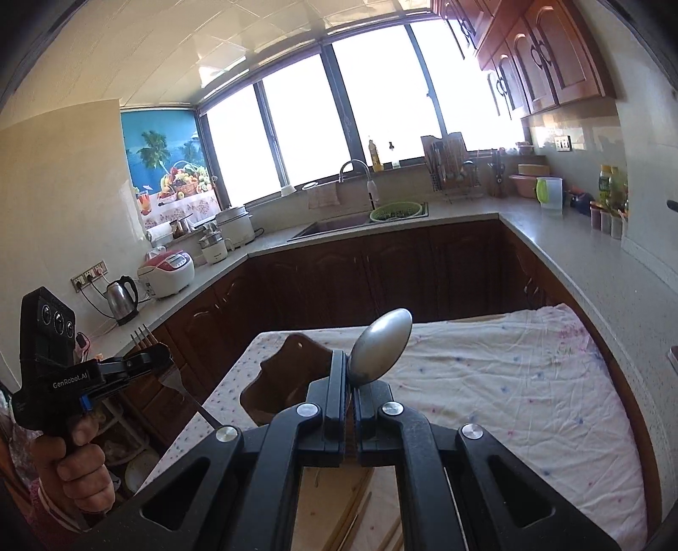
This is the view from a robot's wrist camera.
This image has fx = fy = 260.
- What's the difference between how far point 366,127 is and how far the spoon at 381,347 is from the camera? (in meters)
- About 1.53 meters further away.
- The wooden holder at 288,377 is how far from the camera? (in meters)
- The wooden holder at 288,377 sits about 0.32 meters away.
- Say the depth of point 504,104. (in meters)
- About 0.99 meters.
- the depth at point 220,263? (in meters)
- Close to 1.50 meters.
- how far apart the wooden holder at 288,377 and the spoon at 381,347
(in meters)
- approx 0.24 meters
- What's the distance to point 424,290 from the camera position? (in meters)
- Looks like 1.32 meters.
